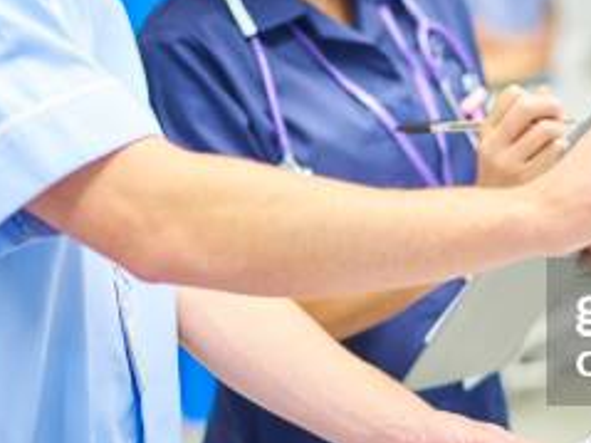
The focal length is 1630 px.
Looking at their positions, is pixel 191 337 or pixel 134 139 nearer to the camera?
pixel 134 139

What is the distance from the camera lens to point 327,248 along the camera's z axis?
1.21 m

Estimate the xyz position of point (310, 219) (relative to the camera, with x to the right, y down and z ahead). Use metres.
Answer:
(0.01, 0.00, 1.21)

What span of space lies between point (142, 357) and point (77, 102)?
0.32m

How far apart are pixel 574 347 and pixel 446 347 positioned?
0.75 meters

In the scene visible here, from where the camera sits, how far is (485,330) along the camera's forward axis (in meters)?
1.93

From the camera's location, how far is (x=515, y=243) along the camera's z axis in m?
1.23

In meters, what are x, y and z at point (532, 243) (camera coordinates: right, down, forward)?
(0.18, 0.02, 1.23)

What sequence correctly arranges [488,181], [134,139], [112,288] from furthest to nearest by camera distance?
[488,181]
[112,288]
[134,139]

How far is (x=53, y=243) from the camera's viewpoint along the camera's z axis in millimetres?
1355

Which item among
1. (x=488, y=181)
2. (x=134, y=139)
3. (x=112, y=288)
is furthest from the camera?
(x=488, y=181)

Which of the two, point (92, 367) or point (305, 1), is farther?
point (305, 1)

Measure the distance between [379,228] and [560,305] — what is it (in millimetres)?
1278

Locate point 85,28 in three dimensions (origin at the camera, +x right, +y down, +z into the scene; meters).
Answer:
(-0.19, -0.18, 1.50)

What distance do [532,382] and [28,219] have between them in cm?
381

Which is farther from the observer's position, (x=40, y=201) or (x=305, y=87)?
(x=305, y=87)

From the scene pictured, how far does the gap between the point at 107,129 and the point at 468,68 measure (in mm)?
987

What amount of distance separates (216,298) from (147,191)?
1.46ft

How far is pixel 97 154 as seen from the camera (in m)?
1.20

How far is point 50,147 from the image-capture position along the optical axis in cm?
120

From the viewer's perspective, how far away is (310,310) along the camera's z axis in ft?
6.18

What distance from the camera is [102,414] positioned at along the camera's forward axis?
4.60 ft

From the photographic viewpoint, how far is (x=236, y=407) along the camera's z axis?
1924 mm
